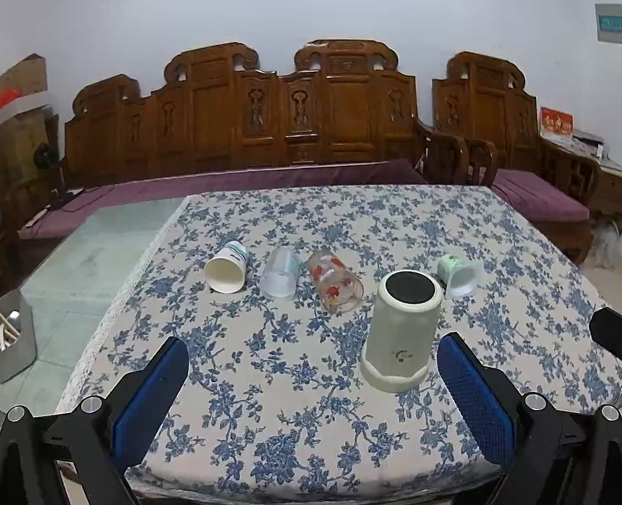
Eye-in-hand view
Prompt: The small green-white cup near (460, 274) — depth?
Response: About 465 mm.

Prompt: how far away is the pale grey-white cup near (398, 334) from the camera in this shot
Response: Somewhere near 302 mm.

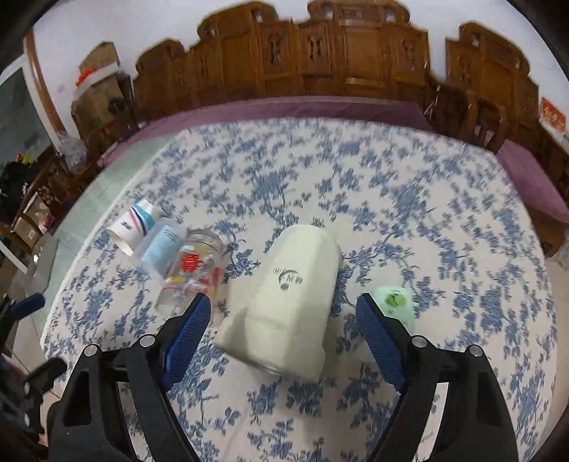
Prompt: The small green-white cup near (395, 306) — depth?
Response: About 165 mm.

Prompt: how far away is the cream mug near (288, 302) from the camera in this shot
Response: Somewhere near 153 mm.

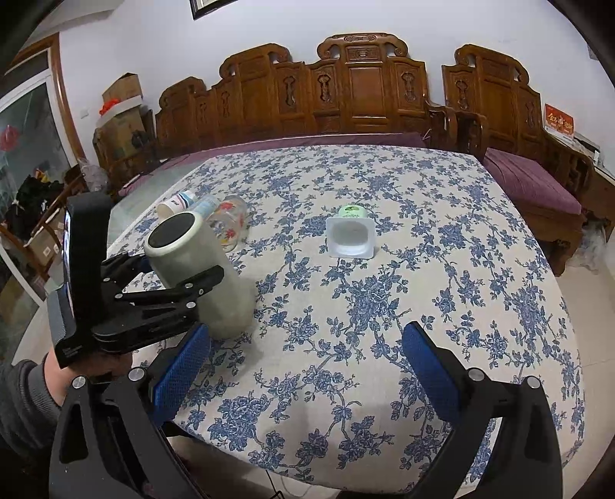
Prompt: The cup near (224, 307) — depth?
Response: About 237 mm.

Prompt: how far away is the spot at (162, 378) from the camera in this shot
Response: Somewhere near 68 mm.

